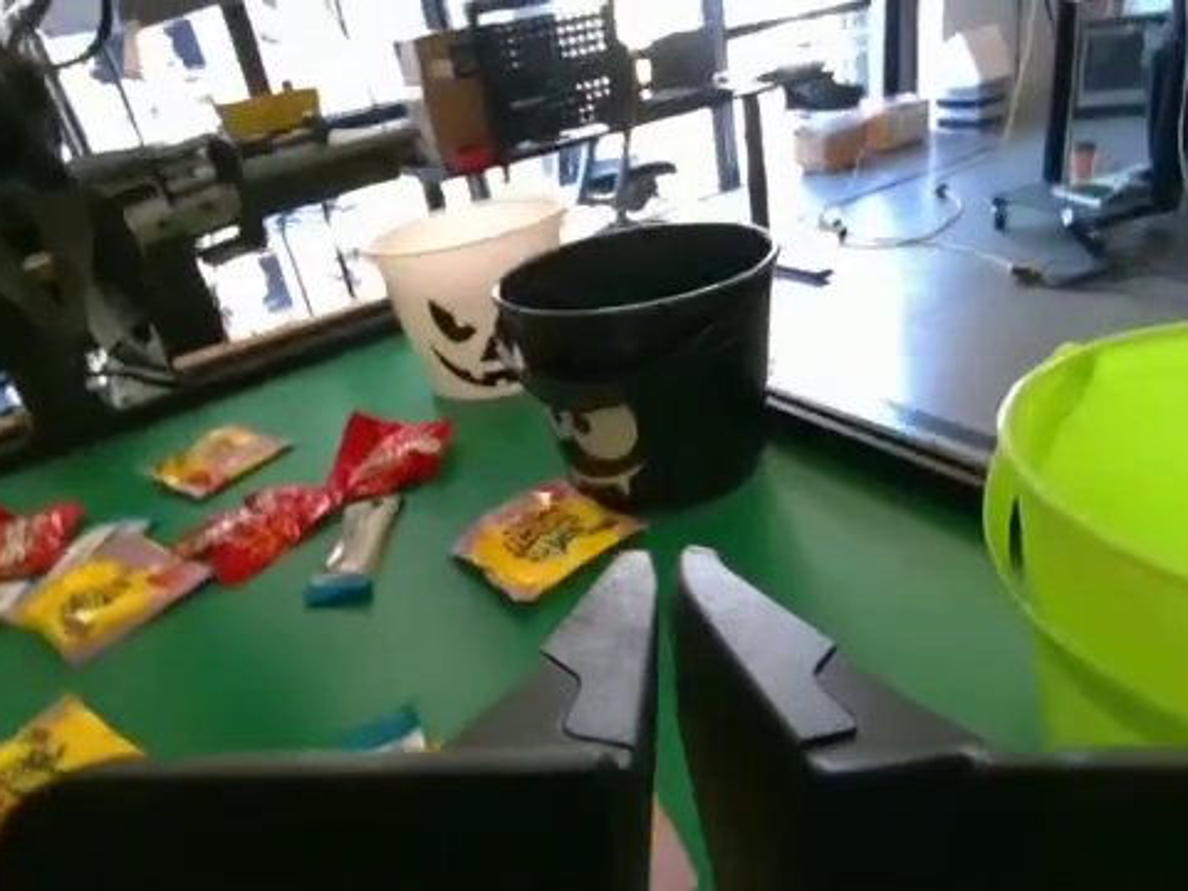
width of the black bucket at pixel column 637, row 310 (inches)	4.6
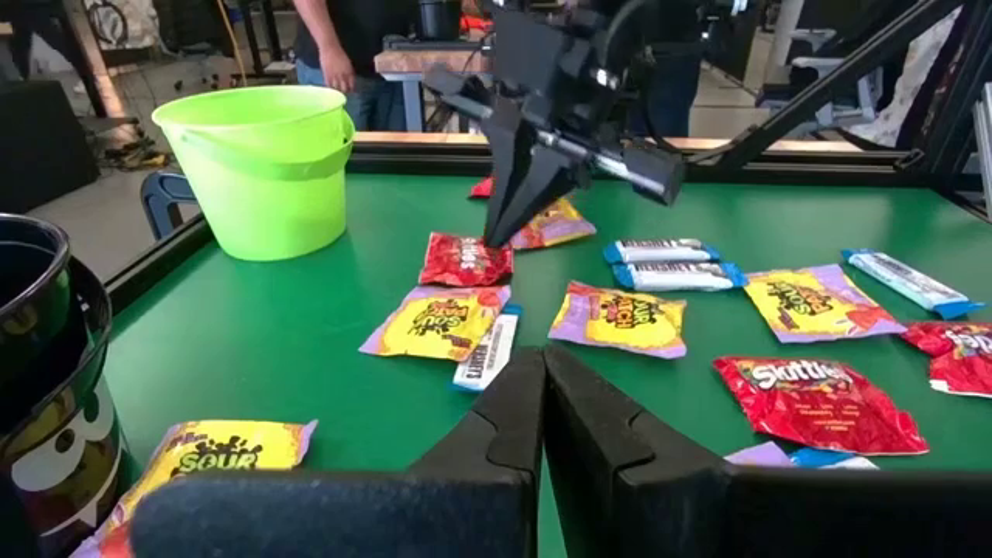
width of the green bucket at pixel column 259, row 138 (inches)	4.6
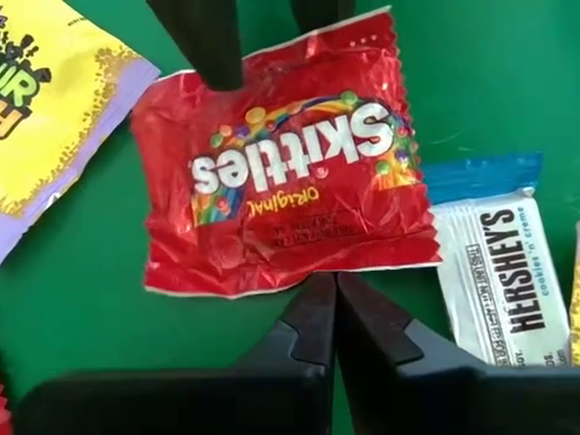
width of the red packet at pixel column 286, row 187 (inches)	2.9
